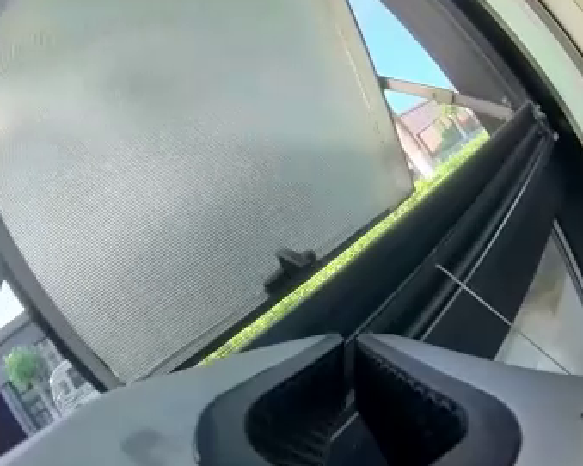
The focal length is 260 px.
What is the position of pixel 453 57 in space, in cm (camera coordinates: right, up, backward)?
(30.1, 34.1, -37.3)

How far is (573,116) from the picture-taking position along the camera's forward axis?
10.54 inches

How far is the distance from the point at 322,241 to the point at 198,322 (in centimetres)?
28.4

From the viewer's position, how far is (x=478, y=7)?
281 millimetres

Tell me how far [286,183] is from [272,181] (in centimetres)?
2.8

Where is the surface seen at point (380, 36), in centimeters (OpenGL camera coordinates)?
(18.9, 45.0, -47.4)

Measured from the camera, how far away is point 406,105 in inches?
20.40

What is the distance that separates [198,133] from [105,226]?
213mm

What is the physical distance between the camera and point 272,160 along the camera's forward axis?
0.491 m

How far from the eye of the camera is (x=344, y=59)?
526 millimetres

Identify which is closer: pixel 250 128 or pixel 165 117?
pixel 165 117

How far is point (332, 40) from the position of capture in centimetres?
50.8

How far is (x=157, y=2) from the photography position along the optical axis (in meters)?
0.356

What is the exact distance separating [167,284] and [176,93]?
320 mm

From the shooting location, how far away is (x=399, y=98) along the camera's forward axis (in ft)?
1.704

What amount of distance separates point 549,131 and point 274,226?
52.8 centimetres

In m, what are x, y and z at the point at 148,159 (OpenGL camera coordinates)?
(-0.236, 0.115, -0.402)

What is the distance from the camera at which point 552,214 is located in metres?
0.252

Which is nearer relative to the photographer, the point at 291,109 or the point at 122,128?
the point at 122,128

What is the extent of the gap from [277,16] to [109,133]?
400mm
